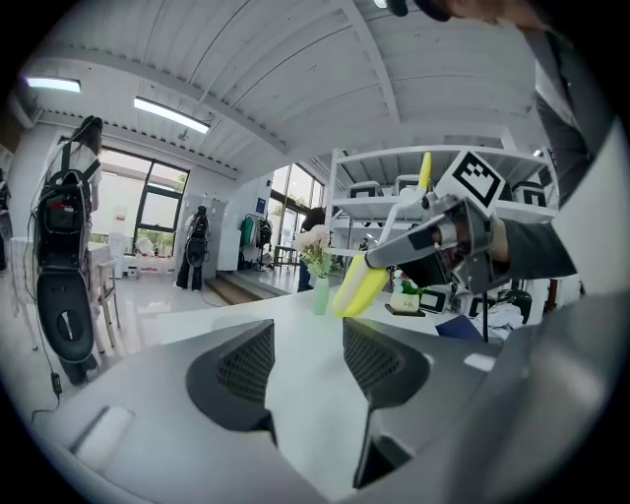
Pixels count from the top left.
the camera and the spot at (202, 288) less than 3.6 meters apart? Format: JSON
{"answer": true}
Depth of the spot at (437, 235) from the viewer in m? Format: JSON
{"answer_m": 0.12}
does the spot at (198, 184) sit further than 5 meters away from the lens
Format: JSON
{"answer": false}
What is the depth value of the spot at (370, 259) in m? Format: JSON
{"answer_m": 0.16}
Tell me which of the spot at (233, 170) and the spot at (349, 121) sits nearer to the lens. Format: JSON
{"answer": "spot at (349, 121)"}
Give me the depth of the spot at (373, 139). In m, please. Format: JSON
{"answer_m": 1.67}
